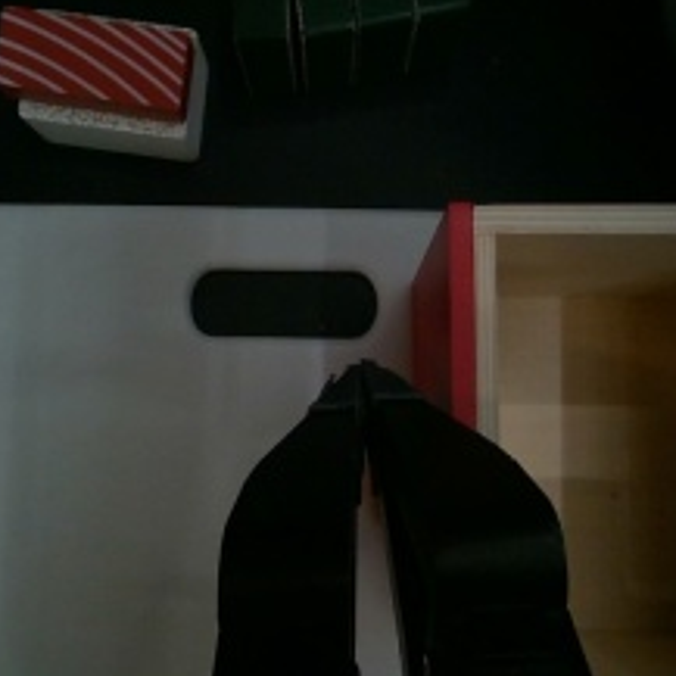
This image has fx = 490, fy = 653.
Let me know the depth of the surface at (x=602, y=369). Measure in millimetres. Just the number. 206
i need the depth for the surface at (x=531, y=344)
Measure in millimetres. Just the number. 207
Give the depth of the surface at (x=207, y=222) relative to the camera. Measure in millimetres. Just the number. 212
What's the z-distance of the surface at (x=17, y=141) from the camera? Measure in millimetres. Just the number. 216
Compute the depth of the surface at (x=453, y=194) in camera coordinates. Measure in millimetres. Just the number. 216
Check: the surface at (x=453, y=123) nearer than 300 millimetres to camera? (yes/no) Yes
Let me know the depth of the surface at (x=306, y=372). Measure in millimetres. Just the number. 208
